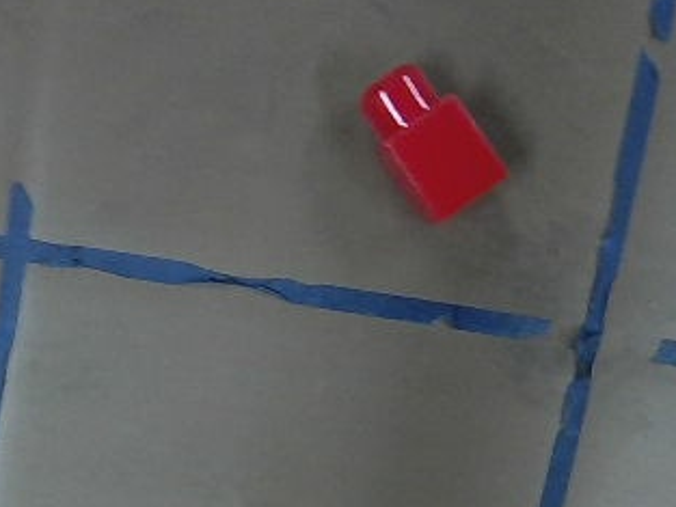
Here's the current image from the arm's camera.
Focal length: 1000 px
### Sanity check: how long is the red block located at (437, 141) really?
5.8 cm

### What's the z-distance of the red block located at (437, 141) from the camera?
37.2 cm

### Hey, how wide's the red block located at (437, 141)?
3.5 cm

